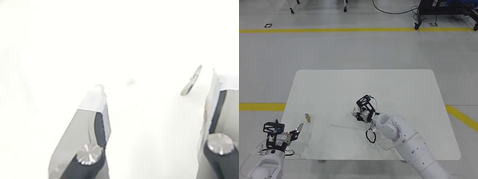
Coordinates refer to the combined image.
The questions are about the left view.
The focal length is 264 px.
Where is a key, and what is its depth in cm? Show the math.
Location: (191, 81)
Edges: (182, 96), (202, 66)
Size in pixels = sqrt((202 - 182)^2 + (96 - 66)^2) = 36 px
Physical size ≈ 2.4 cm
Distance = focal length * physical size / size in pixels = 264 * 2.4 / 36 = 17.6 cm
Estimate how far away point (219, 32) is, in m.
0.182
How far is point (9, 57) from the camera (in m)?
0.255
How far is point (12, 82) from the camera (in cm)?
24.3
